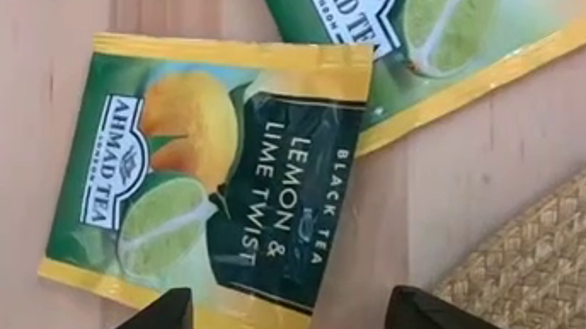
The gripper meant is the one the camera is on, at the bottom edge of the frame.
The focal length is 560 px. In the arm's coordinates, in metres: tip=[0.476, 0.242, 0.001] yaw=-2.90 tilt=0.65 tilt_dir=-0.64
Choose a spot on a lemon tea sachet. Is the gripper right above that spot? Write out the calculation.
Lemon tea sachet: pixel (218, 121)
Where the gripper would land: (309, 319)
Offset right in the image ~ -0.020 m
Offset up in the image ~ 0.043 m
Image right, in the arm's axes = (cos(yaw), sin(yaw)) = (cos(-2.90), sin(-2.90)) = (-0.971, -0.239)
Image up, in the arm's axes = (-sin(yaw), cos(yaw)) = (0.239, -0.971)
Move = offset right * image right + offset up * image up = -0.020 * (-0.971, -0.239) + 0.043 * (0.239, -0.971) = (0.030, -0.037) m
New position = tip + move = (0.476, 0.242) + (0.030, -0.037) = (0.506, 0.205) m
Length of the move = sqrt(0.030**2 + (-0.037)**2) = 0.048 m
Lined up (within 0.02 m)? 0.048 >= 0.02, so no
